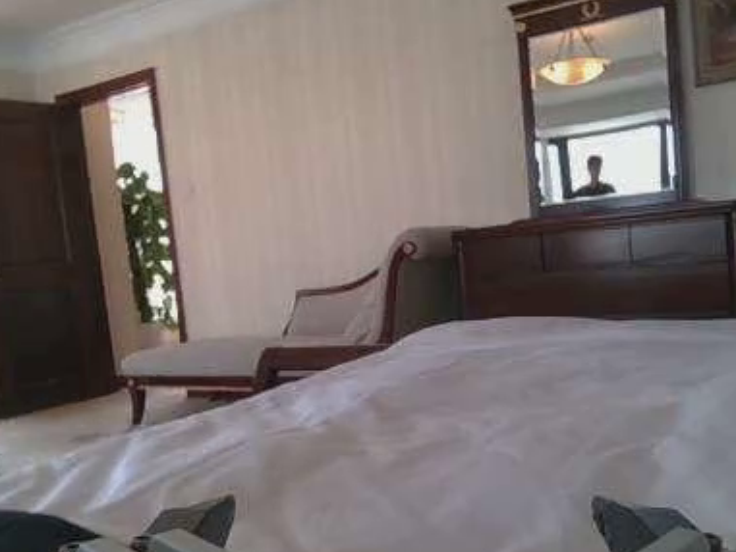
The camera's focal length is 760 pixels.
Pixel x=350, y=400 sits 94.9 centimetres from the camera.
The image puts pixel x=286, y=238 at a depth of 439.2 centimetres.
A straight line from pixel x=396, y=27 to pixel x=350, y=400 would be 332.5 centimetres long.
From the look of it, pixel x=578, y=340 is 124.3 centimetres from the camera.
